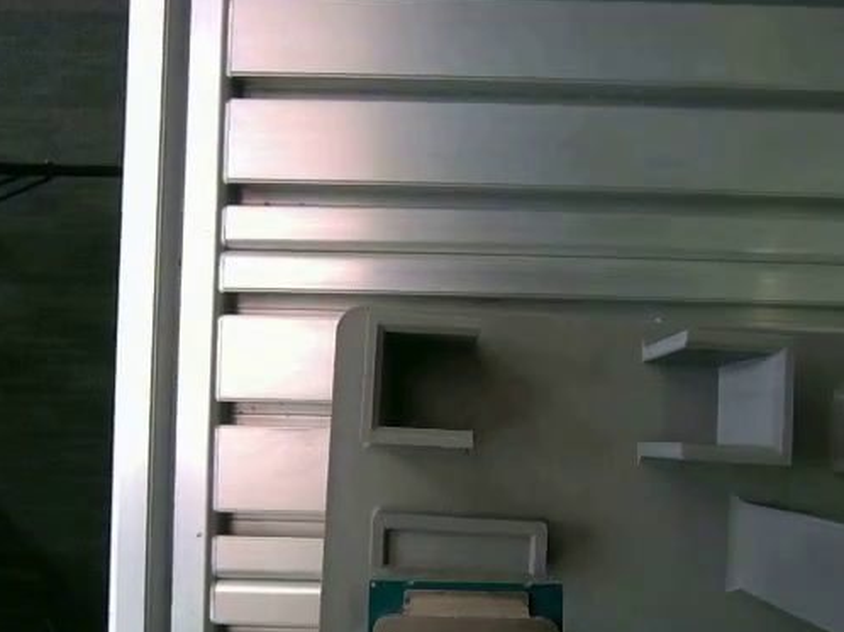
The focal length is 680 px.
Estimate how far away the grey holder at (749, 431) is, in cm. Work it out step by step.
Actual span ~ 3.8 cm
Edges: (714, 462), (720, 333)
Apparent span = sqrt((720 - 714)**2 + (462 - 333)**2) = 129 px
Depth = focal length * actual span / apparent span = 680 * 3.8 / 129 = 20.0 cm
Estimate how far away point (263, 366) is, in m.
0.244
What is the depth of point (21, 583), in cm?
107.8
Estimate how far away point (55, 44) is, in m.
1.121
